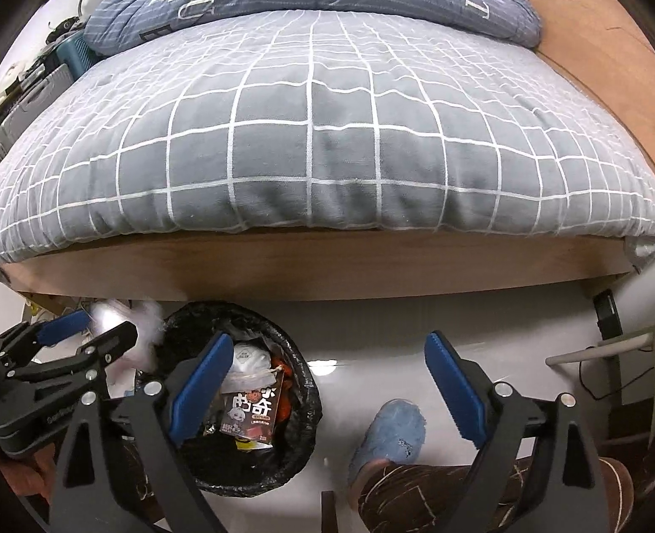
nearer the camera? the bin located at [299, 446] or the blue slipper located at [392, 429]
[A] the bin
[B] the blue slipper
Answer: [A] the bin
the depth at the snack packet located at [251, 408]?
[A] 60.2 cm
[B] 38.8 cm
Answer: [B] 38.8 cm
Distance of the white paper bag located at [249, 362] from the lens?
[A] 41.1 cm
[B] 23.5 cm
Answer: [A] 41.1 cm
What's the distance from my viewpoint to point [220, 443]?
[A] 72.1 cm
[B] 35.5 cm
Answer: [B] 35.5 cm
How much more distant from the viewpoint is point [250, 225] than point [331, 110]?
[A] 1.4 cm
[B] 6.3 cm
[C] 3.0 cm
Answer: [C] 3.0 cm
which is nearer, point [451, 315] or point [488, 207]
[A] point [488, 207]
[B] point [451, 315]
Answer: [A] point [488, 207]
